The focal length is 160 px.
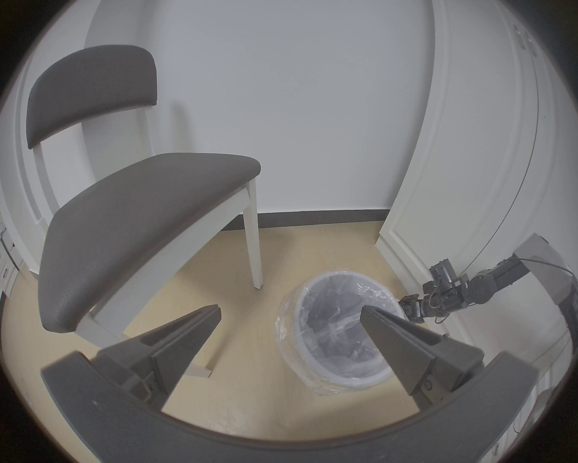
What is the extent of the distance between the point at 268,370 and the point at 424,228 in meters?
0.701

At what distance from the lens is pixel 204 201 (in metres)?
0.170

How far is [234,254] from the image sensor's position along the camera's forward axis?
66.4cm

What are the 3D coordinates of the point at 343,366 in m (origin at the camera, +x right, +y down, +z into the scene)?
(0.094, 0.231, 0.207)

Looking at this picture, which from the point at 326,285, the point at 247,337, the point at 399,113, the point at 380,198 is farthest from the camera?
the point at 380,198

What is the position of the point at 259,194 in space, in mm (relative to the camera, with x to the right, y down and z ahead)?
(-139, -173, 703)

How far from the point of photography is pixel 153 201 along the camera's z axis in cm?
13.7

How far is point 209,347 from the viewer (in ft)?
1.204

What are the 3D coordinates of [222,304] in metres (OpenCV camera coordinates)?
(-0.233, 0.251, 0.485)

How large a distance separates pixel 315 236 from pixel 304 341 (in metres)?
0.610

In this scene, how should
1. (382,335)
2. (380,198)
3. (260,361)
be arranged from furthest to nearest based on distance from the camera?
(380,198) > (260,361) > (382,335)

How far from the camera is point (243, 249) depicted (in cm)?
69.5

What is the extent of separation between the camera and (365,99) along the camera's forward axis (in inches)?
19.08

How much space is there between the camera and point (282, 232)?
0.807 meters

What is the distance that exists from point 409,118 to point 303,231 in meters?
0.823

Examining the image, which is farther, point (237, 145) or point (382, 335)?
point (237, 145)

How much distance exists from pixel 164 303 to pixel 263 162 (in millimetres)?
675

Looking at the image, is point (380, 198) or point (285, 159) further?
point (380, 198)

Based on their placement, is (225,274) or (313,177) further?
(313,177)

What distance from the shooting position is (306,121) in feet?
1.734

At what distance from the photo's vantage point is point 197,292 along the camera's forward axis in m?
0.504

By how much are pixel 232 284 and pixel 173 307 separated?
0.786ft

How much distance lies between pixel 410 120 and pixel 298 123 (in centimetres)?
58.9
